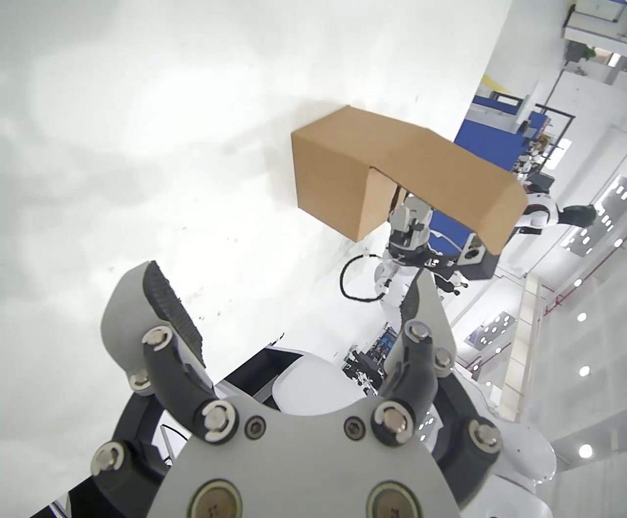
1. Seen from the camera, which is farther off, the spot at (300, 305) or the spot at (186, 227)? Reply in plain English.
I'd go with the spot at (300, 305).
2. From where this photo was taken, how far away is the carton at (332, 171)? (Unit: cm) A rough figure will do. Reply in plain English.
The depth is 19 cm.
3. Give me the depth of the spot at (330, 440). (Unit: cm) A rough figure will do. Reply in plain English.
The spot at (330, 440) sits about 6 cm away.
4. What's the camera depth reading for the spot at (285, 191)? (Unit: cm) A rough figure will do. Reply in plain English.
The spot at (285, 191) sits about 23 cm away.
